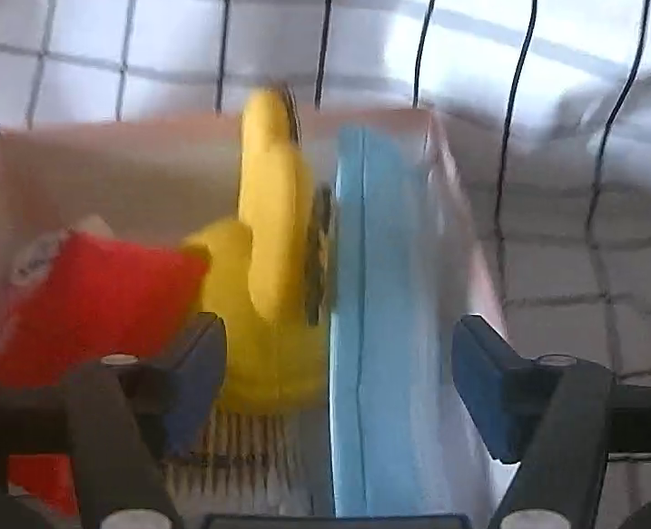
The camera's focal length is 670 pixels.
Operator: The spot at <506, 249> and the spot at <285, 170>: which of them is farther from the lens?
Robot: For the spot at <506, 249> versus the spot at <285, 170>, the deeper object is the spot at <506, 249>.
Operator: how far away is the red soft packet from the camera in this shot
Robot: The image puts the red soft packet at a depth of 8.8 inches.
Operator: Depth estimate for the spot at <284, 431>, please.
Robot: In camera coordinates, the spot at <284, 431> has a depth of 8.8 inches.
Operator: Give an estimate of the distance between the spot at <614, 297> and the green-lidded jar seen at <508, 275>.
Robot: I'd need a view that shows the green-lidded jar, and this one doesn't.
